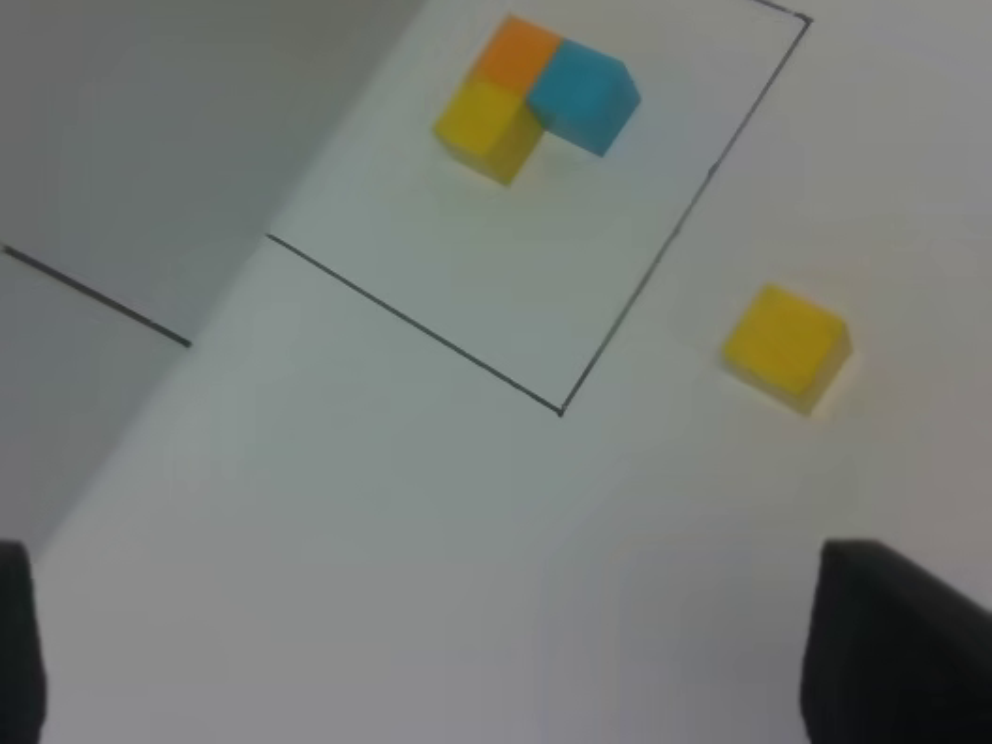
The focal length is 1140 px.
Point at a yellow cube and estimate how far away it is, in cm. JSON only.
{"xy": [790, 348], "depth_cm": 51.7}
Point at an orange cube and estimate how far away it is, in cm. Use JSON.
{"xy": [523, 47], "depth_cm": 62.3}
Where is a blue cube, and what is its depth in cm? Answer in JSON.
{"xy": [585, 96], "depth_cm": 59.9}
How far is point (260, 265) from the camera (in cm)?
71.1
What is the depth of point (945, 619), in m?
0.101
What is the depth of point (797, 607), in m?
0.525
